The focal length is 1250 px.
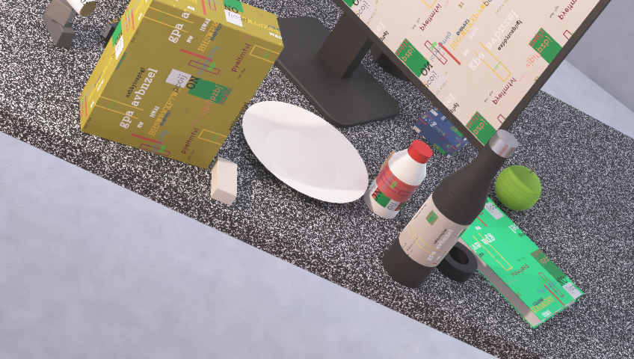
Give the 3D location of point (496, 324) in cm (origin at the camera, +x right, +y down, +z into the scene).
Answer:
(22.7, 18.4, 158.5)

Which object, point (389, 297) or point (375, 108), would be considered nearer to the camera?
point (389, 297)

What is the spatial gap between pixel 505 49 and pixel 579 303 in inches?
14.59

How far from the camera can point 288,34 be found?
184.0 centimetres

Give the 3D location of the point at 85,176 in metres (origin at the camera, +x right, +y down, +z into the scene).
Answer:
(-0.479, -0.005, 2.591)

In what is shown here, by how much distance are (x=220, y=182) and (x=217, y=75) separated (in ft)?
0.438

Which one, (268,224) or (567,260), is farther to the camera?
(567,260)

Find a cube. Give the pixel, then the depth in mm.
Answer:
(60, 12), 1517 mm

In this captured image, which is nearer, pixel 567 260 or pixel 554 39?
pixel 554 39

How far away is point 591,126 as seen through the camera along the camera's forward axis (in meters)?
2.182

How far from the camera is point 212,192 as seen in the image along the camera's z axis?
1471mm

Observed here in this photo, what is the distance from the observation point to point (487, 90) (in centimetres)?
166.5

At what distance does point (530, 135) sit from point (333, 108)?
1.409ft

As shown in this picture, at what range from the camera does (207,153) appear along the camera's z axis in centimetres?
149.1

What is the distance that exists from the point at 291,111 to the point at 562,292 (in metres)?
0.440

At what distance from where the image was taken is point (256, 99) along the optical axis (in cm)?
168.1

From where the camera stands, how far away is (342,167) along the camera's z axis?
165.4cm

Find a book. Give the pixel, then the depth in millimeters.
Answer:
(518, 267), 1679 millimeters

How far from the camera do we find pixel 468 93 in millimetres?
1683
